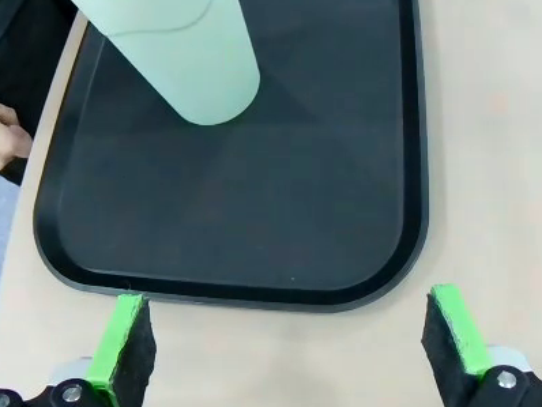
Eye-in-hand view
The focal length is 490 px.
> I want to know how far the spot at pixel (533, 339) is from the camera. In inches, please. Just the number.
9.8
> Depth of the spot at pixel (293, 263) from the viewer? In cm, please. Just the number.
29.2
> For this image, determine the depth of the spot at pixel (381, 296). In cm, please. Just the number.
26.5
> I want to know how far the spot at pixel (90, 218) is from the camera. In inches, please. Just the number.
13.0
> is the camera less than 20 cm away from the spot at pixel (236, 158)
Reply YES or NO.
NO
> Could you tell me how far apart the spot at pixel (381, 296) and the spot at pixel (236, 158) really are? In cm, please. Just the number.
13.0
